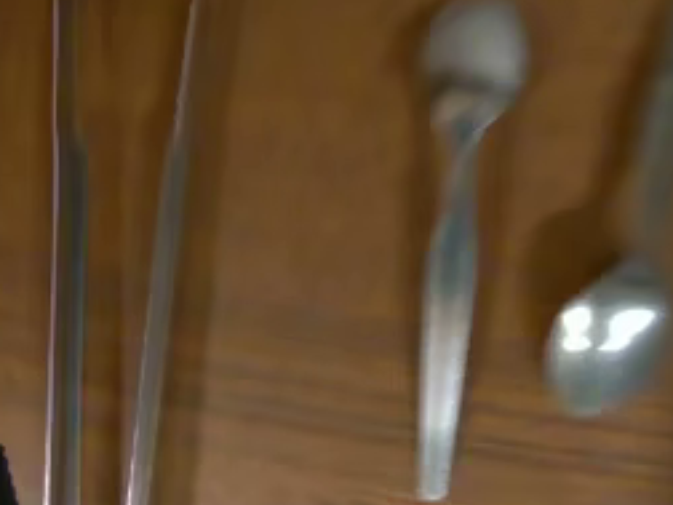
i need the depth for the spot at pixel (527, 468)
[1] 0.338 meters
[2] 0.241 meters
Answer: 2
From this vantage point, how far off is the spot at pixel (527, 6)?
[1] 0.458 meters
[2] 0.235 meters
Answer: 2
Guess how far the spot at pixel (236, 148) is from the lens.
[1] 0.257 meters
[2] 0.142 meters
[3] 0.078 meters
[4] 0.043 meters
Answer: 1
